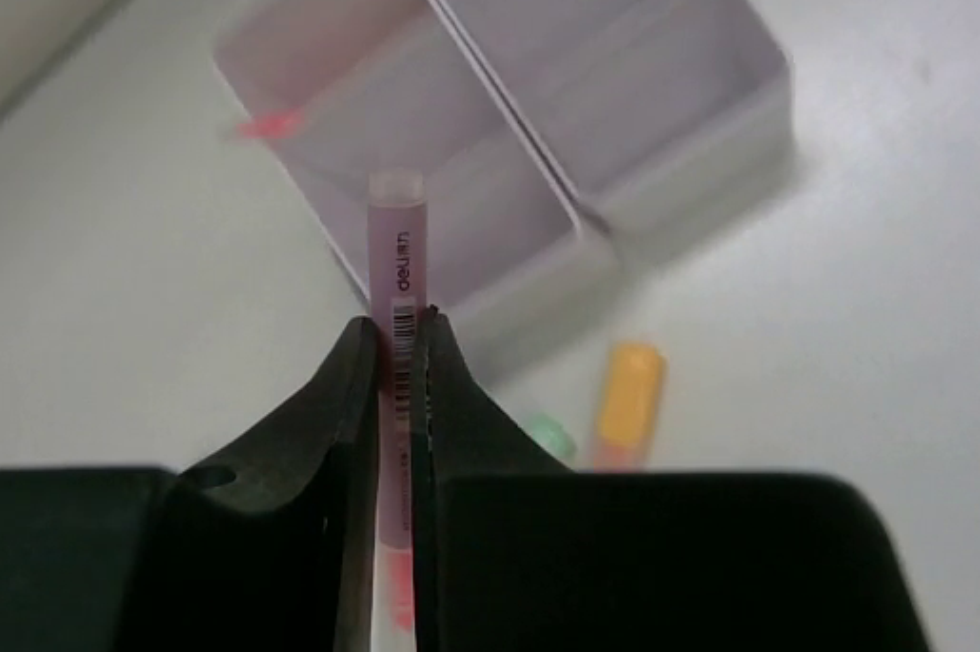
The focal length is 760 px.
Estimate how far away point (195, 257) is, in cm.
49.0
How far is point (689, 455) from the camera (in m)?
0.330
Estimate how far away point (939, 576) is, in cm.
28.0
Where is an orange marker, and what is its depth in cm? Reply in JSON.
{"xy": [636, 373], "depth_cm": 33.5}
